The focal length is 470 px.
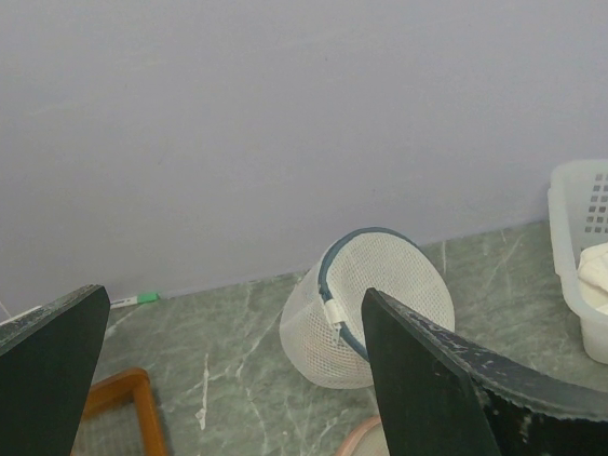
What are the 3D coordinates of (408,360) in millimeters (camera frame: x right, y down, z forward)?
(23, 30, 107)

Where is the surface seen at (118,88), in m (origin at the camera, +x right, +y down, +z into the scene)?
(-0.210, -0.158, 0.509)

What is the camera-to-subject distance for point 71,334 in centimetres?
11.4

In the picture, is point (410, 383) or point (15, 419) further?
point (410, 383)

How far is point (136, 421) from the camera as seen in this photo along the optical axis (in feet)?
1.69

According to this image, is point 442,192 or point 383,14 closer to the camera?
point 383,14

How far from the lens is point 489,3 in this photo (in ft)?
1.70

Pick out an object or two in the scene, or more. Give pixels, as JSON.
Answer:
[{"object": "white mesh dome bag", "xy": [392, 270]}]

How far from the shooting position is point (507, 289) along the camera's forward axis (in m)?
0.60

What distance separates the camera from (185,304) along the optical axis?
26.03 inches

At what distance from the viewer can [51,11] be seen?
0.46 meters

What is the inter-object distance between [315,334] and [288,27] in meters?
0.32

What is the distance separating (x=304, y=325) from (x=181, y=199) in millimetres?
238

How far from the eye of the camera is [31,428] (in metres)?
0.09

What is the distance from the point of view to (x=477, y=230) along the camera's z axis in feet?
2.27

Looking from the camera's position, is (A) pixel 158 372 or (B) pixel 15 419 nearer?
(B) pixel 15 419

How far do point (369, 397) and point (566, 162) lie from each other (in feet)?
1.22

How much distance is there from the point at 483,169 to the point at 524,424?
2.023ft
